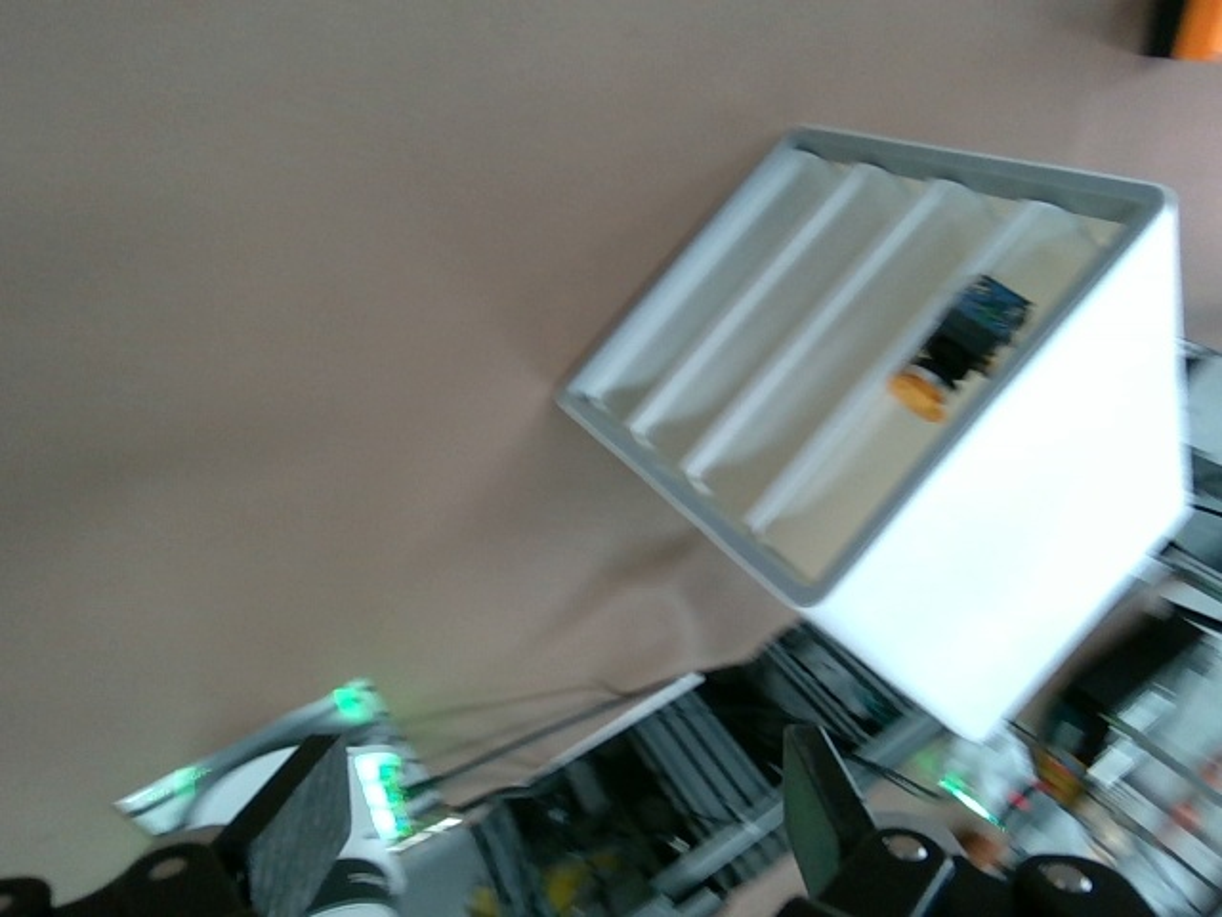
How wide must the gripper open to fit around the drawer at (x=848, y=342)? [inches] Maybe 10.9 in.
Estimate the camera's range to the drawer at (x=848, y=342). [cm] Close to 47.9 cm.
